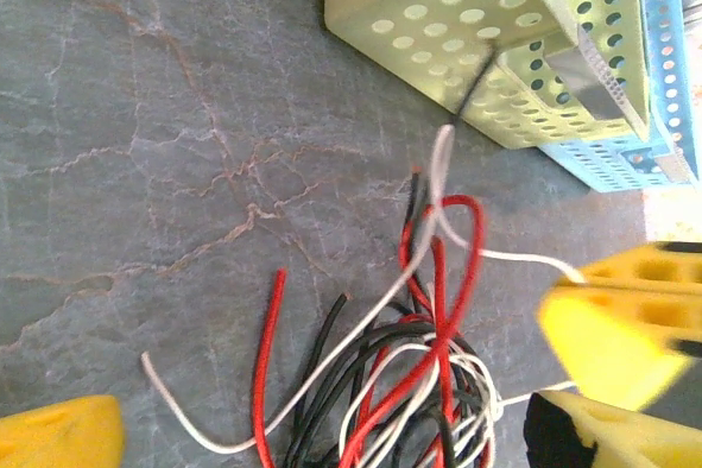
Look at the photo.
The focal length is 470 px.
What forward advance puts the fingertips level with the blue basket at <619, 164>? Along the gripper's pointing direction, the blue basket at <619, 164> lies ahead of the fingertips by 29.9 cm.
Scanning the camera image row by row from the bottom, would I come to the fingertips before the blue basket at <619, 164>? Yes.
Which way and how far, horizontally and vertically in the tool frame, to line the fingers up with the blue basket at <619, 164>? The alignment correction needed for the blue basket at <619, 164> in the tool frame is 23.9 cm right and 3.4 cm down.
